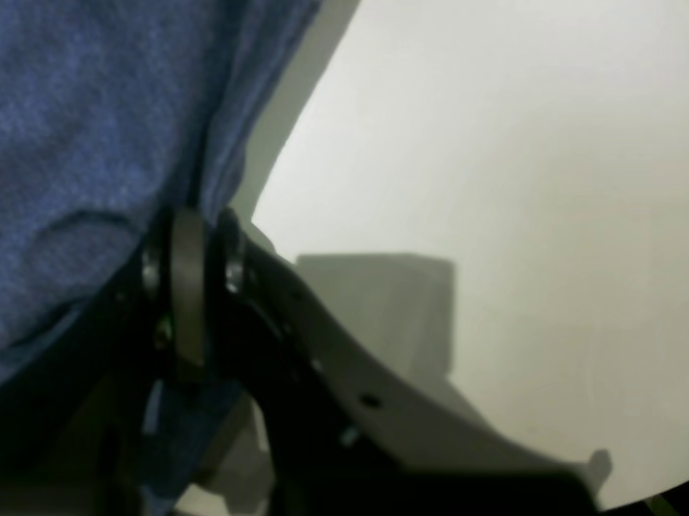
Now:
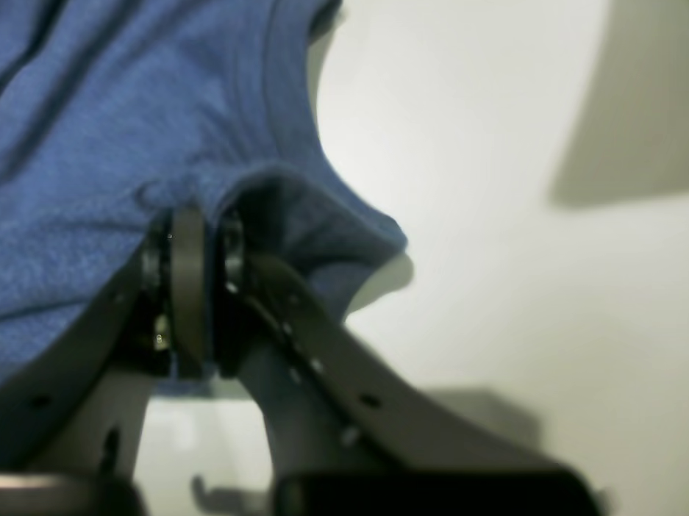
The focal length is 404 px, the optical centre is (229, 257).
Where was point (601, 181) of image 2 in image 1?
out of view
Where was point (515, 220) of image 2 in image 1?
out of view
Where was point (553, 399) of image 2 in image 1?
[624, 93]
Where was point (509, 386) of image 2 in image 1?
[557, 75]
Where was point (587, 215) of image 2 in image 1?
out of view
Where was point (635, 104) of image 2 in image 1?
out of view
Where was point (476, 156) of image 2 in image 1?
out of view
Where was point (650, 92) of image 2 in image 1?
out of view
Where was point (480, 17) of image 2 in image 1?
out of view
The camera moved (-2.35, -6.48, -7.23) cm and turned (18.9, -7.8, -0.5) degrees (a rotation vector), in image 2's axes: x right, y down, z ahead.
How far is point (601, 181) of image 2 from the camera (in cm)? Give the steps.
Same point in image 1: out of view, so can't triangulate
Depth by eye ~ 16.6 cm
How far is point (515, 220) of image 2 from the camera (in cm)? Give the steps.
Same point in image 1: out of view, so can't triangulate
Depth by eye ~ 17.3 cm
